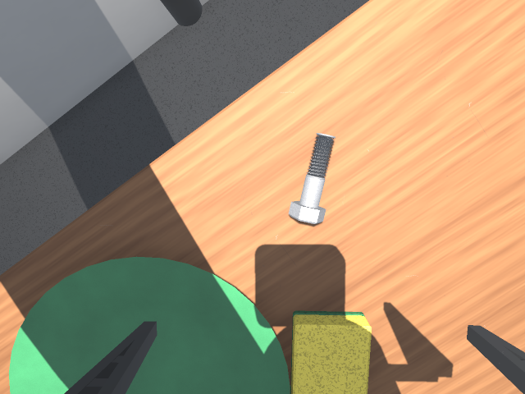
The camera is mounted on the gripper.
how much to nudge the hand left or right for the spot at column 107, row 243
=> 15.0 cm left
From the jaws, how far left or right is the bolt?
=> 2.3 cm right
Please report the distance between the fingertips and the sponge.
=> 19.4 cm
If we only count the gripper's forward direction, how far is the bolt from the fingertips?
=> 16.2 cm
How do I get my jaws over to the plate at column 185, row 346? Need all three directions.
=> 8.4 cm left, 11.4 cm down, 18.3 cm forward
